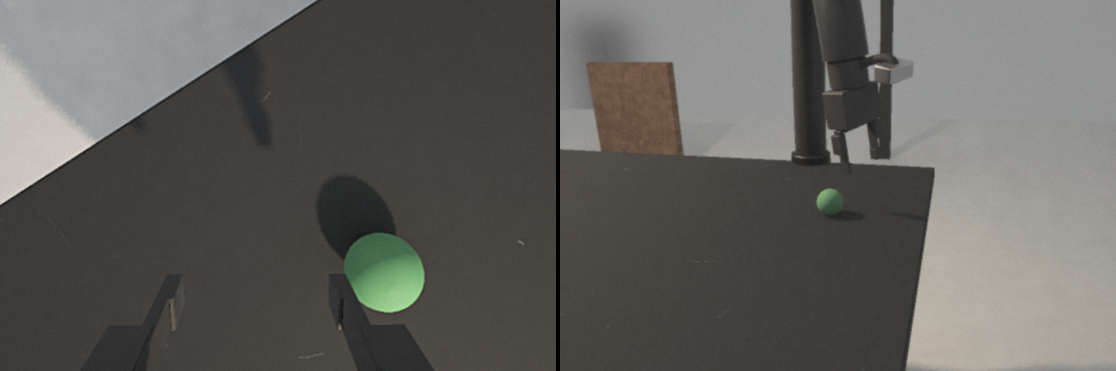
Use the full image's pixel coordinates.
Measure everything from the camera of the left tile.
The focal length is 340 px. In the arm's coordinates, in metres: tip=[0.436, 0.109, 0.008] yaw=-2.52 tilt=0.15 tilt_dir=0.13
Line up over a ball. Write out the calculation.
Ball: at (385, 271)
Going straight down, the gripper lands at: (269, 235)
Gap right in the image ~ 0.063 m
Gap up in the image ~ -0.001 m
Image right, in the arm's axes = (cos(yaw), sin(yaw)) = (cos(-2.52), sin(-2.52)) = (-0.813, -0.582)
Image up, in the arm's axes = (-sin(yaw), cos(yaw)) = (0.582, -0.813)
Move = gap right * image right + gap up * image up = 0.063 * (-0.813, -0.582) + (-0.001) * (0.582, -0.813) = (-0.052, -0.036) m
New position = tip + move = (0.436, 0.109) + (-0.052, -0.036) = (0.384, 0.073) m
Length of the move = sqrt((-0.052)**2 + (-0.036)**2) = 0.063 m
Lined up to begin with (within 0.02 m)? 0.063 >= 0.02, so no
